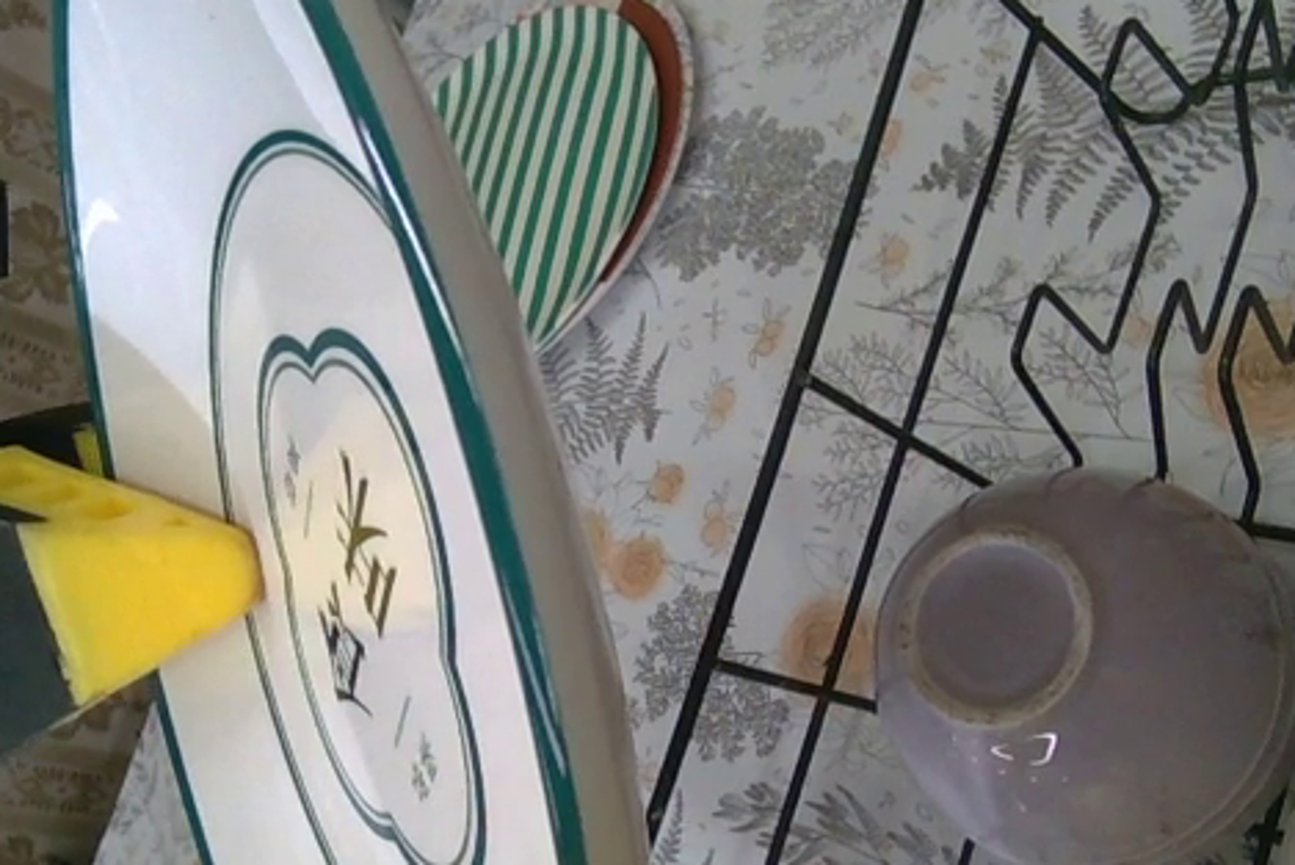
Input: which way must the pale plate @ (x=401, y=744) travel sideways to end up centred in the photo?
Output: Right.
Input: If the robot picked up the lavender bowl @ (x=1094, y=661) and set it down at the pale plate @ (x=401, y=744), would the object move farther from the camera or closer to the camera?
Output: Closer.
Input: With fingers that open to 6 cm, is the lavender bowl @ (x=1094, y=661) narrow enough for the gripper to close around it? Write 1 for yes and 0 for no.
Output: 0
